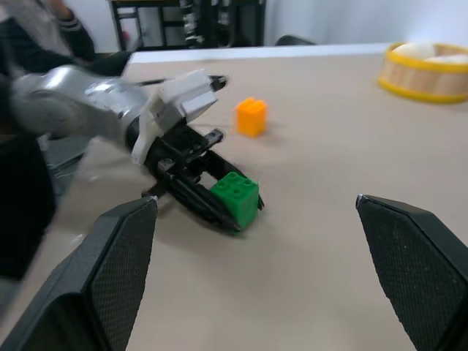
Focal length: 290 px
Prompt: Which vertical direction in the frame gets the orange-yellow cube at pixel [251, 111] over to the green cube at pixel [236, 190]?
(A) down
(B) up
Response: (A) down

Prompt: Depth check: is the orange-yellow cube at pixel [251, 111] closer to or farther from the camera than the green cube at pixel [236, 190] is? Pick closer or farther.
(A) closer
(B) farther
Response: (B) farther

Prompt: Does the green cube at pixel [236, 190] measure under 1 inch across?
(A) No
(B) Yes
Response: (A) No

